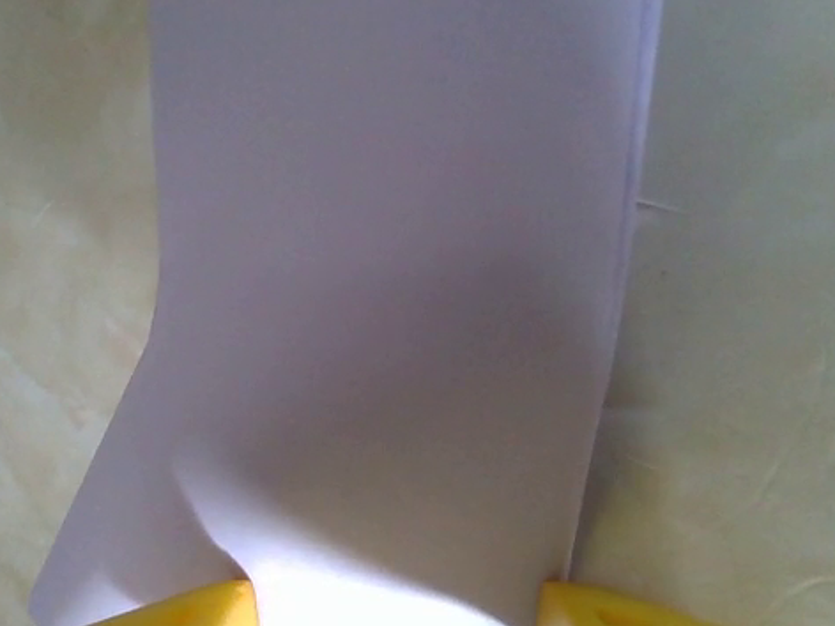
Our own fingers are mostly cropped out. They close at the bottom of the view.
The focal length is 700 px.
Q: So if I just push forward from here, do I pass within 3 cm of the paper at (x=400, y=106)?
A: Nope.
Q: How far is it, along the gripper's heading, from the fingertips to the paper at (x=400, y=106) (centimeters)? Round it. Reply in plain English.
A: For the fingertips to be even with the paper at (x=400, y=106), the arm must advance 3 cm.
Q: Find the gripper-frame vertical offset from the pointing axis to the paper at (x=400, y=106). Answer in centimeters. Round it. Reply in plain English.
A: For the arm to point straight at the paper at (x=400, y=106), its up/down shift in the gripper's own frame is 6 cm up.
